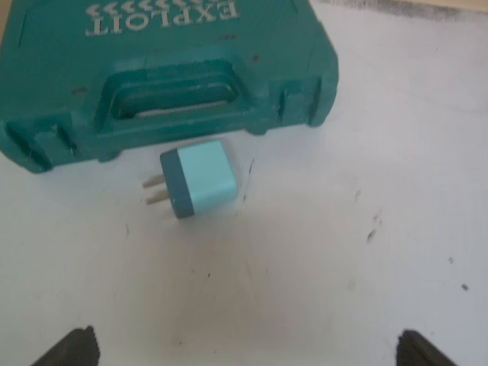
In the image, to move the teal tool case @ (x=159, y=54) to the light blue plug adapter @ (x=199, y=179), is the direction down or up? Answer: down
Is it left or right that the teal tool case @ (x=159, y=54) needs to move in order to be horizontally centred in the image? Answer: right
Which horizontal direction in the frame should the gripper slide to get away from the light blue plug adapter @ (x=199, y=179)? Answer: right
